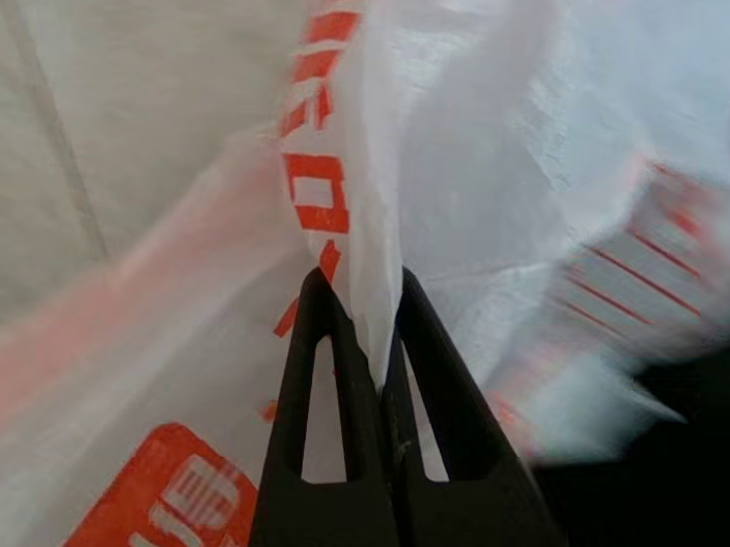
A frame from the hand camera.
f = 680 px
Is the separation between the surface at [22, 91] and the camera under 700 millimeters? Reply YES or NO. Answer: YES.
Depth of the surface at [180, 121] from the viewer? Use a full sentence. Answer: In camera coordinates, the surface at [180, 121] has a depth of 15.8 inches.
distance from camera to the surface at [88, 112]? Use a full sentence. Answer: Looking through the camera, the surface at [88, 112] is about 15.2 inches away.
